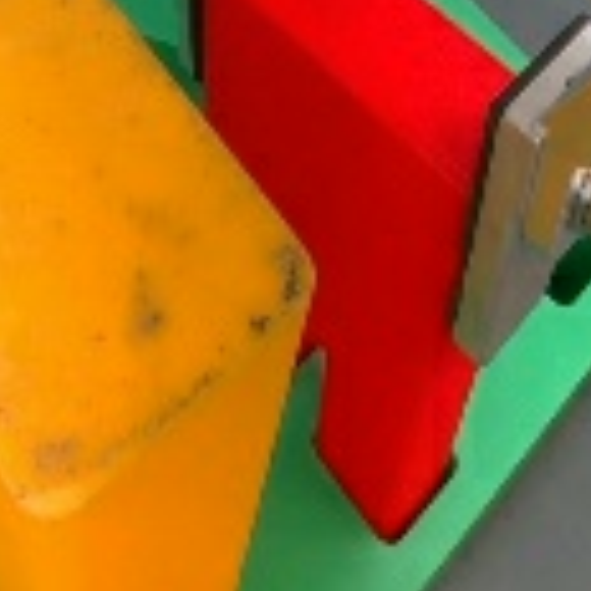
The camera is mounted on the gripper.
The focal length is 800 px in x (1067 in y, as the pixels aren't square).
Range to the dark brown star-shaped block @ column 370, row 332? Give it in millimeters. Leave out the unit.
Not found.

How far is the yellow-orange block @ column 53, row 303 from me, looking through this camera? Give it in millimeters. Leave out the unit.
69

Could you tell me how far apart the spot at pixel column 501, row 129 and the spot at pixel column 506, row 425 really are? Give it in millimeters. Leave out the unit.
110

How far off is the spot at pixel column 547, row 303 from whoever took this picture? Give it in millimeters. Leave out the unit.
232

